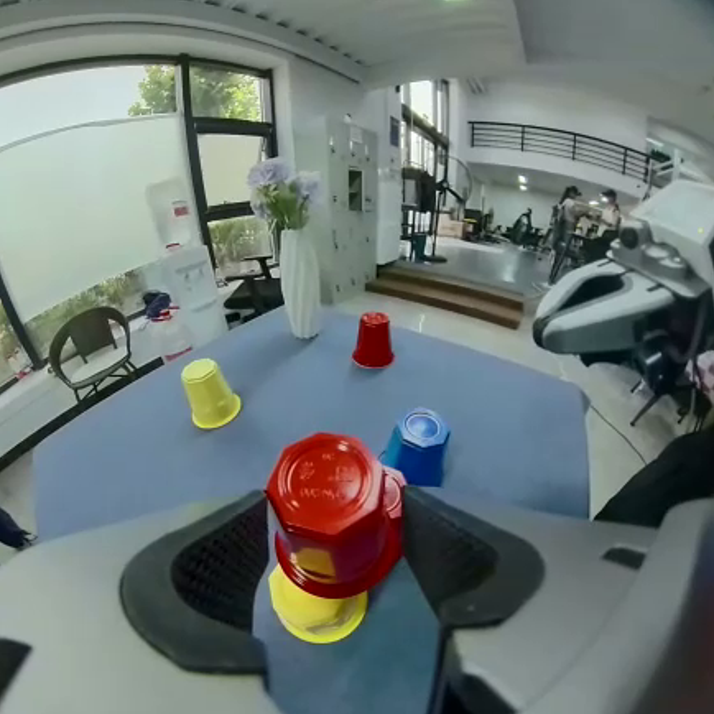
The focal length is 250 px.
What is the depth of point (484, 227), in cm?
517.2
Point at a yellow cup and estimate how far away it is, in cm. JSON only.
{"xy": [213, 403], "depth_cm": 31.3}
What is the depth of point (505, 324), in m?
2.198
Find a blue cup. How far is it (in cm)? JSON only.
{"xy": [417, 445], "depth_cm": 19.8}
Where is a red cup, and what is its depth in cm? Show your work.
Position in the image: (374, 354)
Opposite edges: (373, 313), (373, 367)
Size in pixels = 367 - 313 = 54 px
Real size ~ 9.1 cm
Depth = focal length * real size / size in pixels = 250 * 9.1 / 54 = 42.1 cm
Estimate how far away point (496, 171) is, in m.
4.267
